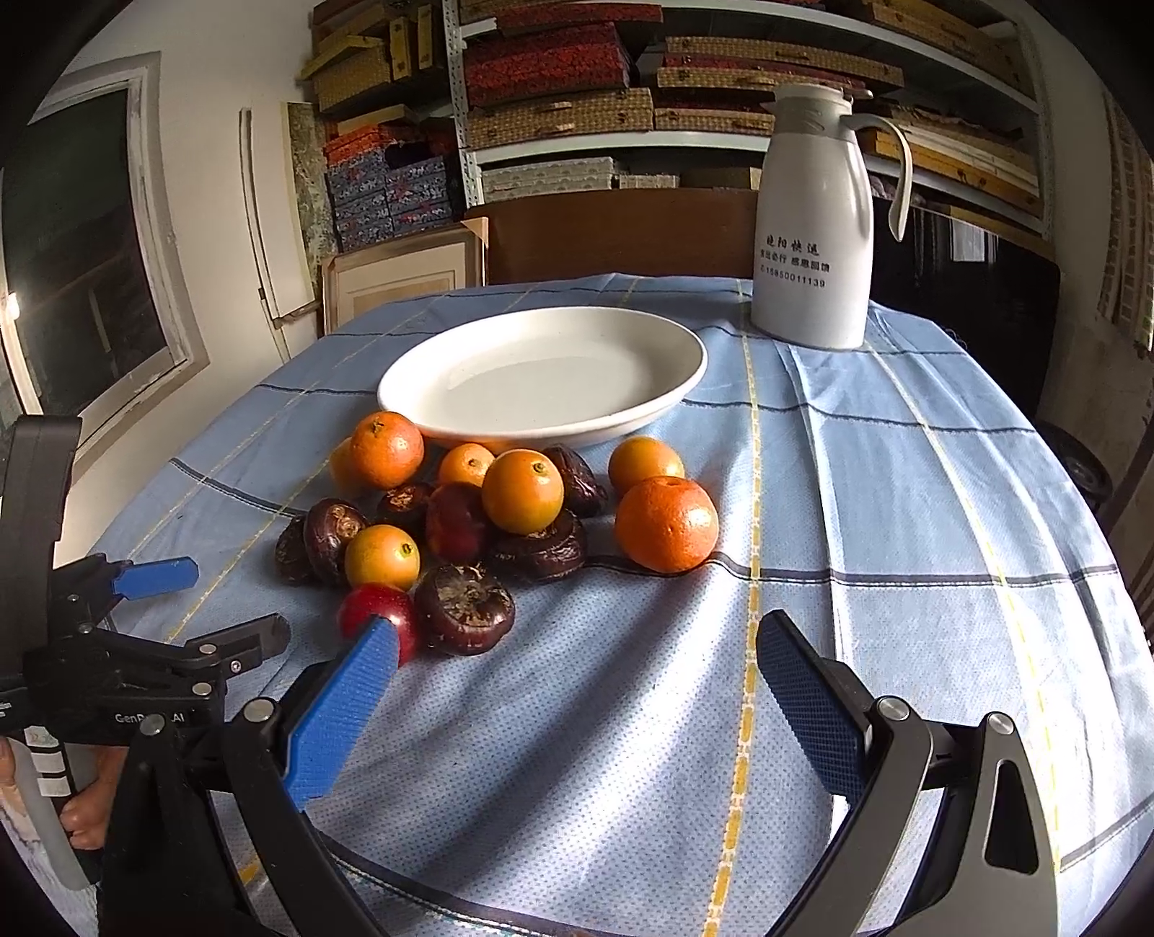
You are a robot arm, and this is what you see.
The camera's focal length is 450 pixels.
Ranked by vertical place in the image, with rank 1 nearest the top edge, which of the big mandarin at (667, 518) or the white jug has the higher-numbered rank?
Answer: the big mandarin
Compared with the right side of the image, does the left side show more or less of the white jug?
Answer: less
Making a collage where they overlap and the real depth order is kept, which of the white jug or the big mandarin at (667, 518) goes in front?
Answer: the big mandarin
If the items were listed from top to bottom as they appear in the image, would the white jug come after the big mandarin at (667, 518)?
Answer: no
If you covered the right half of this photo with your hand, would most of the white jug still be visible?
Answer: no
